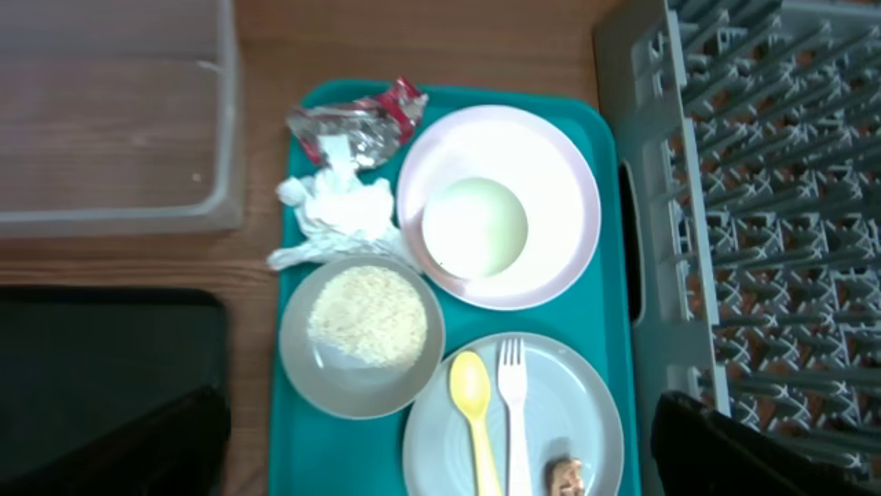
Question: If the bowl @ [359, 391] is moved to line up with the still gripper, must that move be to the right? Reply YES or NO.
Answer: YES

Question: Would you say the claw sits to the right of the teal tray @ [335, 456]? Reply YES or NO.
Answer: YES

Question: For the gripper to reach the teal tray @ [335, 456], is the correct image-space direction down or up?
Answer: down

